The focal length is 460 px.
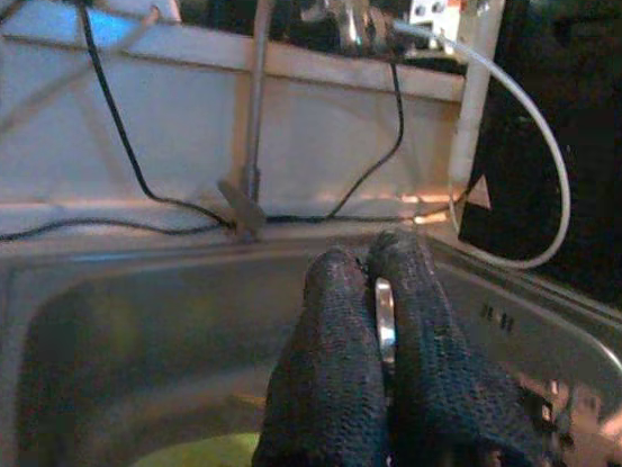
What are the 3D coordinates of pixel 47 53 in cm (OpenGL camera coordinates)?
(-25.2, 17.2, -43.9)

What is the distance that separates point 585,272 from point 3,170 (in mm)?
641

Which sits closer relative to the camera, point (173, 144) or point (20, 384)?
point (20, 384)

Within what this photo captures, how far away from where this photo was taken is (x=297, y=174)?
0.640m

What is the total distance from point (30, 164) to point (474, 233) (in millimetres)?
549

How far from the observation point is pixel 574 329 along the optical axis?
0.454 meters

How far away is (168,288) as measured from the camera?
48.6 centimetres

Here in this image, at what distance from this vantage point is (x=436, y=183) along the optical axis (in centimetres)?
78.3

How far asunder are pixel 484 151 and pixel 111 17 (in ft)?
1.539

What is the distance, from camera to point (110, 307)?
17.54 inches

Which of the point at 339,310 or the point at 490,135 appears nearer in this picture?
the point at 339,310

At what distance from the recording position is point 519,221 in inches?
22.58

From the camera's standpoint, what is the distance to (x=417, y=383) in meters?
0.061

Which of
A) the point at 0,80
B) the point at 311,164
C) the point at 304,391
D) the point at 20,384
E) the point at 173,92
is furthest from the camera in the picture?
the point at 311,164

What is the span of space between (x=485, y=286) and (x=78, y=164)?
48.3cm

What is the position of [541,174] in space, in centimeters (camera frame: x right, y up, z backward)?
(28.2, 7.1, -54.0)

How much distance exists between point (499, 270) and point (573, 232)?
100 millimetres

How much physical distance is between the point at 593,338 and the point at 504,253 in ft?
0.591

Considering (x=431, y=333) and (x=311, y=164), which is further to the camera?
(x=311, y=164)

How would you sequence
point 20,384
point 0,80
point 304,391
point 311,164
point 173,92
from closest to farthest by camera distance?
point 304,391 < point 20,384 < point 0,80 < point 173,92 < point 311,164

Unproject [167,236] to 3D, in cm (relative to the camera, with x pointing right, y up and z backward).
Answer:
(-17.0, -0.5, -53.9)

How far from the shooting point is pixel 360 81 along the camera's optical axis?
0.610 meters

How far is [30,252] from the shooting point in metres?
0.455
